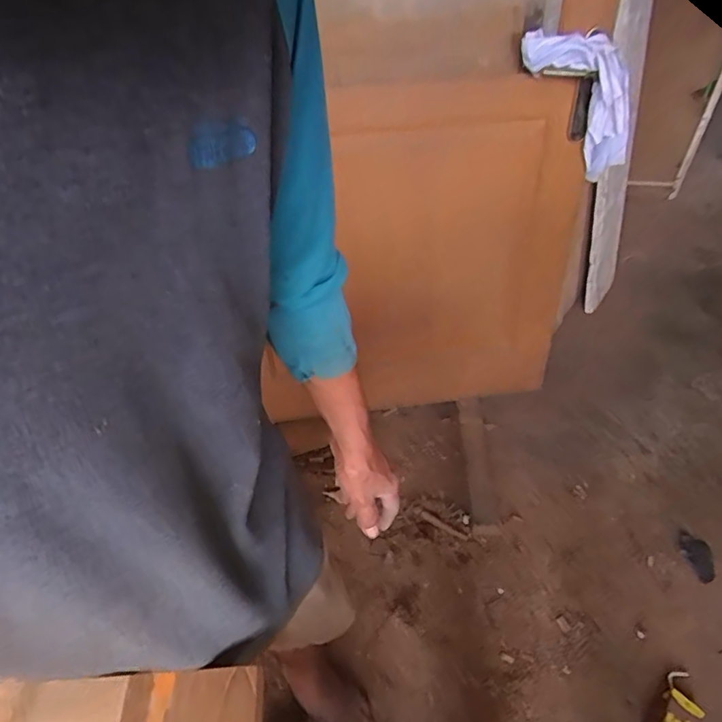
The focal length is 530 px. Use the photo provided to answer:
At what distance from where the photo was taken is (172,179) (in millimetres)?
222

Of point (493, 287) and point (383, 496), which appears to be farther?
point (493, 287)

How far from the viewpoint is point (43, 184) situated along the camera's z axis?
6.69 inches

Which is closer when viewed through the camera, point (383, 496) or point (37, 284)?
point (37, 284)

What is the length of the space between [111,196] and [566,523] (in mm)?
1354

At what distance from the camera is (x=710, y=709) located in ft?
3.57

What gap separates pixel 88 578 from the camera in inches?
11.19

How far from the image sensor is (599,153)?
1.15 metres

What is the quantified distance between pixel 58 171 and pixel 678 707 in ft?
4.50

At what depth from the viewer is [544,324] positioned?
1326 mm

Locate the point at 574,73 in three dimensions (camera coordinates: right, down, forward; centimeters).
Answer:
(42.7, -57.4, 106.1)

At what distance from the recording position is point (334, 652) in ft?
3.63

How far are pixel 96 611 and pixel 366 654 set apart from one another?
3.122 feet

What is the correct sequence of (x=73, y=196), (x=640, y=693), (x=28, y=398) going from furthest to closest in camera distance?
1. (x=640, y=693)
2. (x=28, y=398)
3. (x=73, y=196)

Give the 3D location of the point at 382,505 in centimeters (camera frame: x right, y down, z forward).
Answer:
(2.6, 17.6, 64.8)

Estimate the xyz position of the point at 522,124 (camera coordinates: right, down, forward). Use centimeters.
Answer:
(37.0, -54.4, 121.9)

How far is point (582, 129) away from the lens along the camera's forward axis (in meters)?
1.12

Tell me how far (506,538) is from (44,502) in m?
1.21

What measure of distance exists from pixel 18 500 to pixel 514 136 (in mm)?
1279

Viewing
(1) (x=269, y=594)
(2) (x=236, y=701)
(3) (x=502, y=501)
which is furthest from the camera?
(3) (x=502, y=501)

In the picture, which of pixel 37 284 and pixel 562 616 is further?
pixel 562 616

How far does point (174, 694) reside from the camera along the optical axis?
16.68 inches

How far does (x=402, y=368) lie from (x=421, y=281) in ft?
0.87
